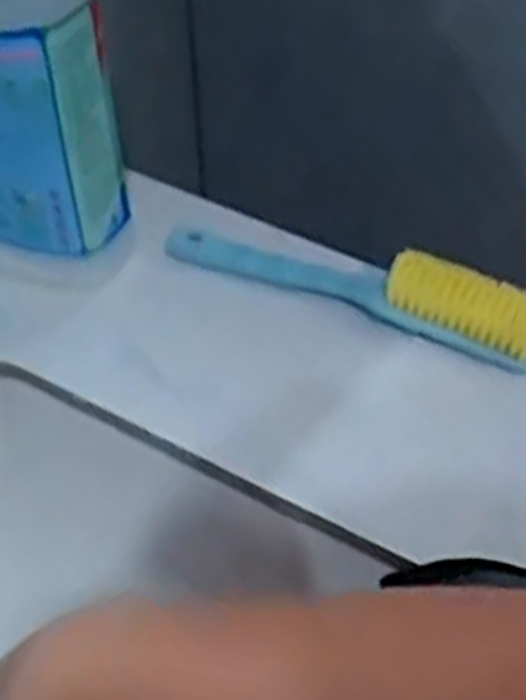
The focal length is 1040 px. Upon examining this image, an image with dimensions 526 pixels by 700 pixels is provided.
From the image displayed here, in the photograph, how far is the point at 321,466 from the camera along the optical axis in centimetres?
50.2

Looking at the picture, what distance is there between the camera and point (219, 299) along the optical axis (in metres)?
0.601

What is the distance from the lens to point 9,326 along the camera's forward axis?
60.1cm

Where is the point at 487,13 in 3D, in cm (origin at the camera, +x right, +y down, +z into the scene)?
(15.0, -22.5, 68.8)

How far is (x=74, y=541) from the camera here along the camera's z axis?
57.5cm

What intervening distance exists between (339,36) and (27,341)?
34.1 cm

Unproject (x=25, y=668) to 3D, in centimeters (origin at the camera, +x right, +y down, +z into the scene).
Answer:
(-8.9, 12.0, 40.2)

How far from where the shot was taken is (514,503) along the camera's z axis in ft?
1.591

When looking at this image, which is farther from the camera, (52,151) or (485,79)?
(485,79)

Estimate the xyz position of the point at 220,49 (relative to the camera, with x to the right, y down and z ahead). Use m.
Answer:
(-0.032, -0.233, 0.814)

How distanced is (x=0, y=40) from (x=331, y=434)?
0.813 feet

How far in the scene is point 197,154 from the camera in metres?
0.861

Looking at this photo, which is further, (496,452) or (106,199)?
(106,199)

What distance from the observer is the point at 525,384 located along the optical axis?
1.775 ft

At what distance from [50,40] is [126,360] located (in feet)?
0.556

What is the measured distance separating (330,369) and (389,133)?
321mm

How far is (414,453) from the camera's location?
0.507 metres

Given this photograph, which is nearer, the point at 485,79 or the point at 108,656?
the point at 108,656

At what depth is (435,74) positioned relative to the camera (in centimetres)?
74.7

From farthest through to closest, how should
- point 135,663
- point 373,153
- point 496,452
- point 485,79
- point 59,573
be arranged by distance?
point 373,153 → point 485,79 → point 59,573 → point 496,452 → point 135,663

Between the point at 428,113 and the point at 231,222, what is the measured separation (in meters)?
0.219

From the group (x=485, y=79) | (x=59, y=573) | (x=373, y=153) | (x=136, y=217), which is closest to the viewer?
(x=59, y=573)

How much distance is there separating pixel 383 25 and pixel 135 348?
32.0 centimetres
